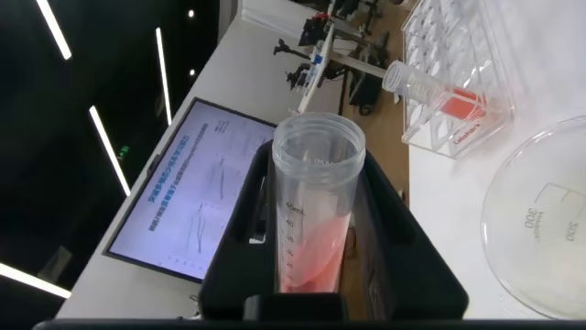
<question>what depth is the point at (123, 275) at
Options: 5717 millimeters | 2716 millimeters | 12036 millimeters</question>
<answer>2716 millimeters</answer>
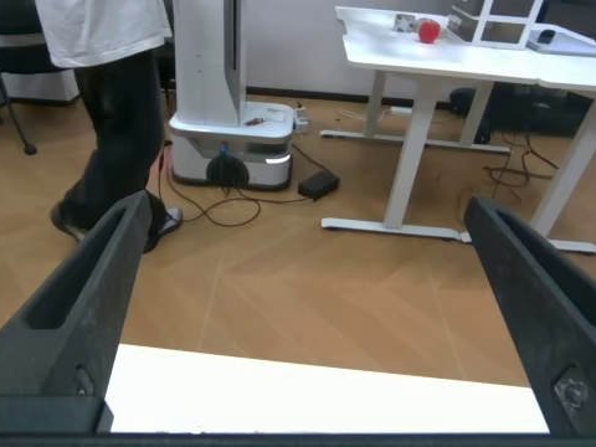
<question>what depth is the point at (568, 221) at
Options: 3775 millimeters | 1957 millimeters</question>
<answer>1957 millimeters</answer>
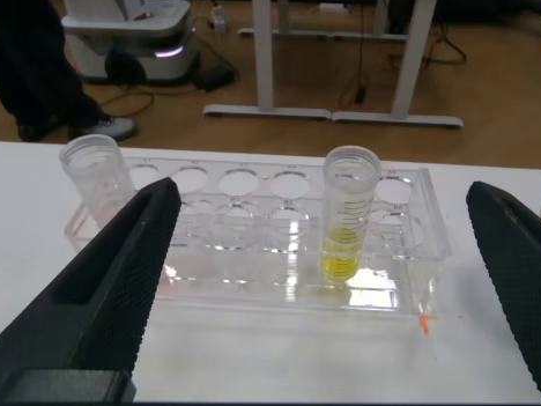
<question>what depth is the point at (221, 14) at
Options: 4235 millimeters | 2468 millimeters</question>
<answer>2468 millimeters</answer>
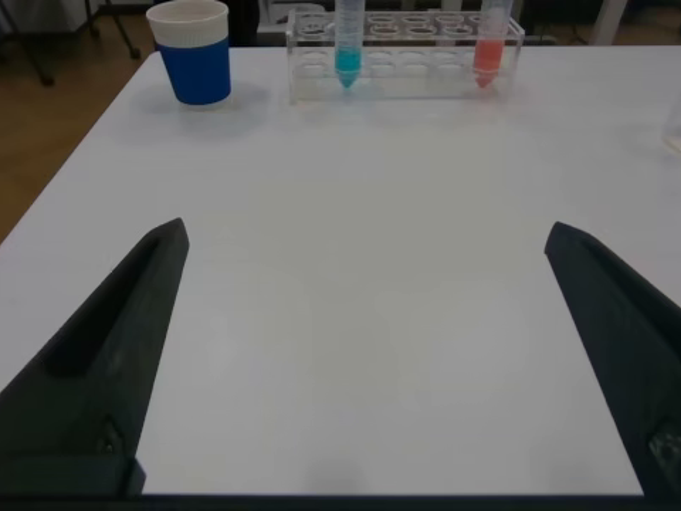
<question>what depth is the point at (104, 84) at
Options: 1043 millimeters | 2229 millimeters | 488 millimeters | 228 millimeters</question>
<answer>2229 millimeters</answer>
